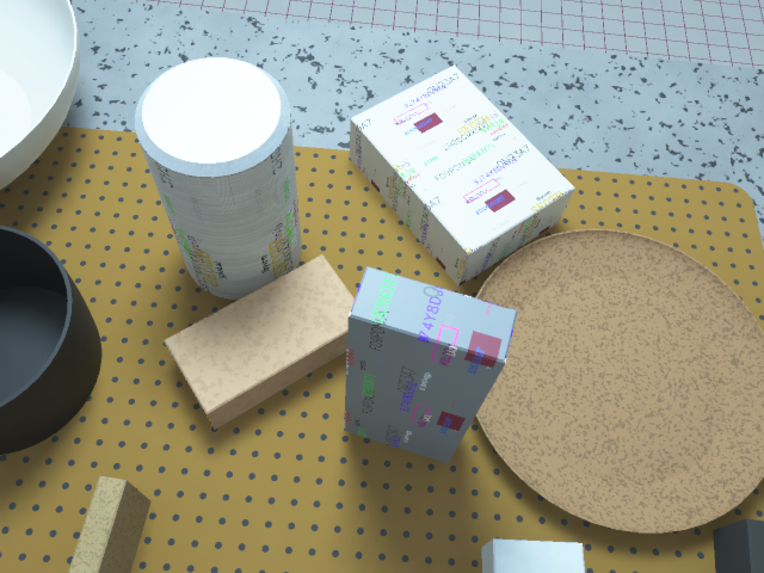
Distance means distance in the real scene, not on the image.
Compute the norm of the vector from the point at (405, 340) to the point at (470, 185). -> 172 millimeters.
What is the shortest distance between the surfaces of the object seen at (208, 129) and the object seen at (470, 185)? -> 56 millimeters.
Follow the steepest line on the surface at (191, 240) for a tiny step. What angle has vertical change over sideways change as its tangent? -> 90 deg.
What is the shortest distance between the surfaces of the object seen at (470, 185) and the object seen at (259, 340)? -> 60 millimeters.
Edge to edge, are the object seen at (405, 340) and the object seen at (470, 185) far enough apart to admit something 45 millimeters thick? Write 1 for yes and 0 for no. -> 1
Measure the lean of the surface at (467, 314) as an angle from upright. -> 90 deg.
